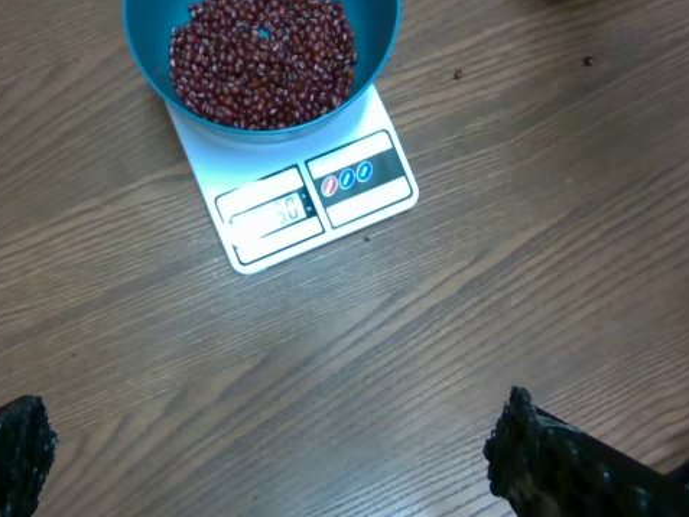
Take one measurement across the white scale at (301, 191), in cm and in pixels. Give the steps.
Actual size ~ 15.3 cm
Edge pixels: (202, 194), (389, 118)
Size in the image = sqrt((389 - 202)**2 + (194 - 118)**2) = 202 px
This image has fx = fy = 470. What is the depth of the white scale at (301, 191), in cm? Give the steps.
Depth = focal length * actual size / size in the image = 470 * 15.3 / 202 = 35.6 cm
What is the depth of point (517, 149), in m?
0.377
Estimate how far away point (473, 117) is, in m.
0.380
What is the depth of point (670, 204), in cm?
37.1
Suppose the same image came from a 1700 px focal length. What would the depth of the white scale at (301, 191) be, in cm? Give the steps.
Depth = focal length * actual size / size in the image = 1700 * 15.3 / 202 = 128.8 cm
